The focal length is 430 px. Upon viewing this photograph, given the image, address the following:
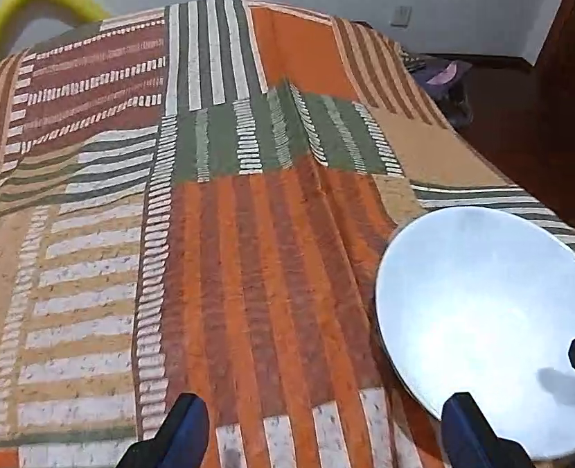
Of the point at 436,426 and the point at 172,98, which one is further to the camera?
the point at 172,98

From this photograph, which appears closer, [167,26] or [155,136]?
[155,136]

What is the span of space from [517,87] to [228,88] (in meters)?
1.899

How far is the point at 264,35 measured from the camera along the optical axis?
1.542 feet

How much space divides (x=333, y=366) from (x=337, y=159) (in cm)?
18.3

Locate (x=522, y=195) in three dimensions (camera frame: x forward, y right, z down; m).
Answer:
(0.357, 0.219, -0.042)

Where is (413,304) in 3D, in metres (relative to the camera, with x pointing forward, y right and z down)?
(0.210, 0.065, 0.035)

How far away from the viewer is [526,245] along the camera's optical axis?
224mm

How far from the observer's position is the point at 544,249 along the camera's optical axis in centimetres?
22.0

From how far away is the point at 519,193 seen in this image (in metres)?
0.361

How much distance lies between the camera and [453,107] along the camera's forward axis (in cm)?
137.3

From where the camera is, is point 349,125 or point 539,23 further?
point 539,23

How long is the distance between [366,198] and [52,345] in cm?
23.4

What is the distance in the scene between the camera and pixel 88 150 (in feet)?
1.190

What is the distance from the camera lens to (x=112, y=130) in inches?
15.01

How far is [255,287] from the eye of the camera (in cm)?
23.8

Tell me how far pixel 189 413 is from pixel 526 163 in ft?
5.205

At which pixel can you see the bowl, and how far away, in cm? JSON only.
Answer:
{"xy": [492, 327], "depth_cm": 22.7}
